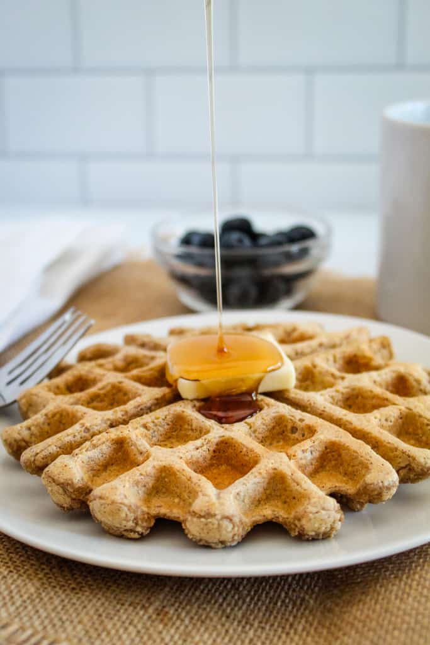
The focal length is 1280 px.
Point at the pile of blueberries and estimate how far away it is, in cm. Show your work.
Position in the image: (244, 264)
Edge pixels: (175, 273), (307, 253)
Span in the image = √((307 − 175)² + (273 − 253)²) = 134 px
Real span ≈ 8.0 cm
Distance from the camera = focal length × real span ÷ span in the image = 1280 × 8.0 ÷ 134 = 76.4 cm
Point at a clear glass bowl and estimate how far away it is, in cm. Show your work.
Position in the image: (242, 264)
Edge pixels: (158, 261), (326, 256)
Span in the image = √((326 − 158)² + (261 − 256)²) = 168 px
Real span ≈ 10.0 cm
Distance from the camera = focal length × real span ÷ span in the image = 1280 × 10.0 ÷ 168 = 76.2 cm
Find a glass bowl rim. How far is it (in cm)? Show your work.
Position in the image: (242, 251)
Edge pixels: (151, 239), (331, 237)
Span in the image = √((331 − 151)² + (239 − 237)²) = 180 px
Real span ≈ 10.8 cm
Distance from the camera = focal length × real span ÷ span in the image = 1280 × 10.8 ÷ 180 = 76.8 cm
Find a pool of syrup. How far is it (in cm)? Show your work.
Position in the image: (222, 358)
Edge pixels: (167, 360), (280, 354)
Span in the image = √((280 − 167)² + (360 − 354)²) = 113 px
Real span ≈ 5.1 cm
Distance from the camera = focal length × real span ÷ span in the image = 1280 × 5.1 ÷ 113 = 57.8 cm
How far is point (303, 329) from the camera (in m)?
0.66
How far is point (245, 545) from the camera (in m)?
0.51
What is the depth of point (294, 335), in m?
0.66
